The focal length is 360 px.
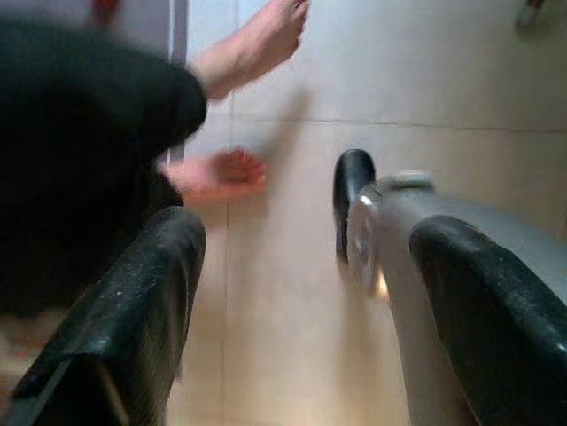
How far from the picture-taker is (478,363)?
0.070 meters

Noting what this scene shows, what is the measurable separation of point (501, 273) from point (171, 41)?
708 millimetres

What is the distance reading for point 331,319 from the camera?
66.2 cm

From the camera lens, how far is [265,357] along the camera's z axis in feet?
2.244

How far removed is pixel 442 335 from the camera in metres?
0.086

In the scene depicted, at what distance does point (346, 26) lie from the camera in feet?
2.009

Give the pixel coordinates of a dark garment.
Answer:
(80, 160)

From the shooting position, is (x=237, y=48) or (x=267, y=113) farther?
(x=267, y=113)

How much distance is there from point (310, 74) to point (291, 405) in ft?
2.003

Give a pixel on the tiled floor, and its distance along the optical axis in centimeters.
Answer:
(283, 345), 67.8 centimeters

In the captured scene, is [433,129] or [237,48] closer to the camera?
[237,48]

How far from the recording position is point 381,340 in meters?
0.656

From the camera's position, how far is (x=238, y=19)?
0.632m

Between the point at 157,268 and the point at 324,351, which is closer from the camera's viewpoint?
the point at 157,268

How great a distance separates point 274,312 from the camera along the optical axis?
0.673 metres

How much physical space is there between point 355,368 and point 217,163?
447 mm

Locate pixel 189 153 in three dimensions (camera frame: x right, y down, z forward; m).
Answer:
(-0.178, -0.104, 0.662)

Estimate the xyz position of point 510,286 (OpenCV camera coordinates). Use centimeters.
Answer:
(4.1, 1.4, 6.5)

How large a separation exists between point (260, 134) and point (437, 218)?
0.569 meters
